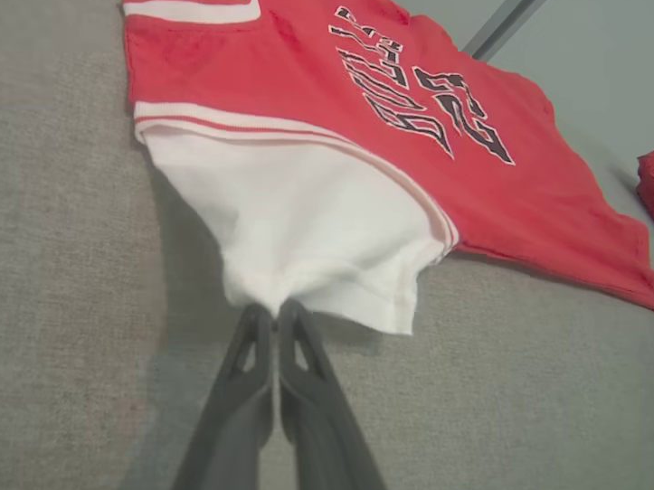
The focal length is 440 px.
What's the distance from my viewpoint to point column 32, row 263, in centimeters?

about 12.7cm

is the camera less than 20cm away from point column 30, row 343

yes

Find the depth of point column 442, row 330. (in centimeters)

about 21.3cm

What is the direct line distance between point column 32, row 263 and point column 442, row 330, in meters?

about 0.171m

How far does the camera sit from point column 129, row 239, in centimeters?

about 14.8cm

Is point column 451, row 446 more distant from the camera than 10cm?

yes

